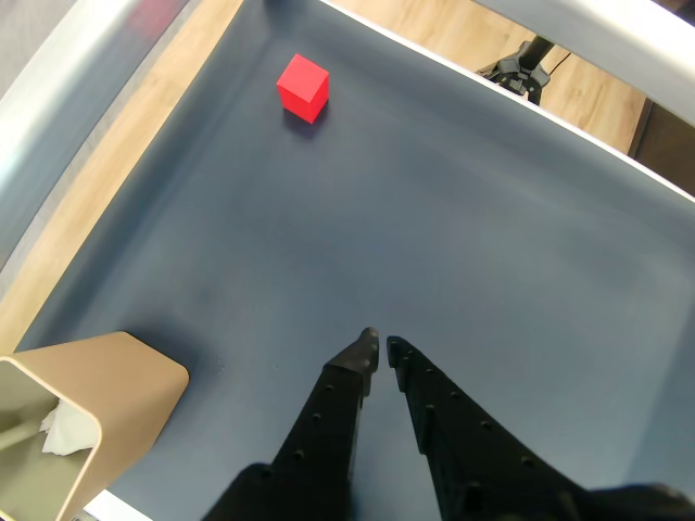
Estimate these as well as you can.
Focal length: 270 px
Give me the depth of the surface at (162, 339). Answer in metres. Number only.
0.177
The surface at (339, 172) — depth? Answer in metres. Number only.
0.191
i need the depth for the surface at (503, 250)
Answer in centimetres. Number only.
19.2
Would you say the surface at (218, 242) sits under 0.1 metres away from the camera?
no
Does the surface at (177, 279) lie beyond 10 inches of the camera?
no
